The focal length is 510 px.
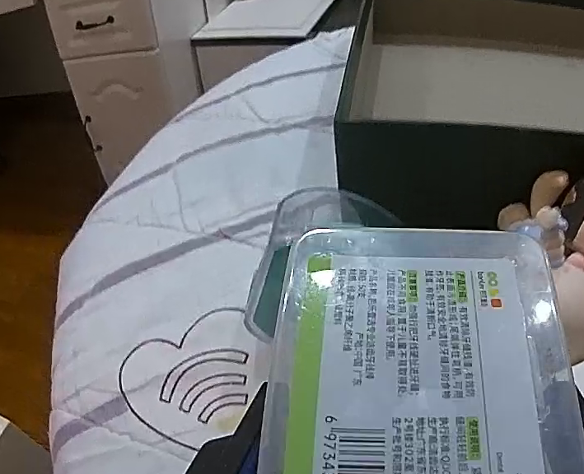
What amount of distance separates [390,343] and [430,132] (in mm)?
117

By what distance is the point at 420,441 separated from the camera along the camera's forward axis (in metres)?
0.079

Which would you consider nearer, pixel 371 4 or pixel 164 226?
pixel 164 226

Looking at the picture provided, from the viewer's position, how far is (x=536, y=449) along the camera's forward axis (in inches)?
2.92

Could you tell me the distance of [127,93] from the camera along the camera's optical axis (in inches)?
45.48

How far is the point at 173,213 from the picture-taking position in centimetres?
24.6

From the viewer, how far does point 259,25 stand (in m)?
1.166

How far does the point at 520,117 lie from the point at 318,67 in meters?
0.145

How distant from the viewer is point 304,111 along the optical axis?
302 mm

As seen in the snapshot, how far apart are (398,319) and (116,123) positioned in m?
1.268

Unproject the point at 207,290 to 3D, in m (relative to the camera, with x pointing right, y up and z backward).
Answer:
(-0.035, -0.021, -0.208)

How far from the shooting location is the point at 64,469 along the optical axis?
165mm

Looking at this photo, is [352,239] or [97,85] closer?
[352,239]

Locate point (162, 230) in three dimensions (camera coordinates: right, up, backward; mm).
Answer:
(-62, 4, -238)

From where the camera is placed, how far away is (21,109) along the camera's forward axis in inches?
79.32

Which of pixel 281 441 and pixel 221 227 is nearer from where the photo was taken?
pixel 281 441

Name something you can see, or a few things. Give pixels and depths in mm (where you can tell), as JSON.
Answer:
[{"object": "clear dental floss pick box", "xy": [417, 420]}, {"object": "bedspread", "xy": [162, 230], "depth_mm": 238}]

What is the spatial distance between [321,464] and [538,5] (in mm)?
387
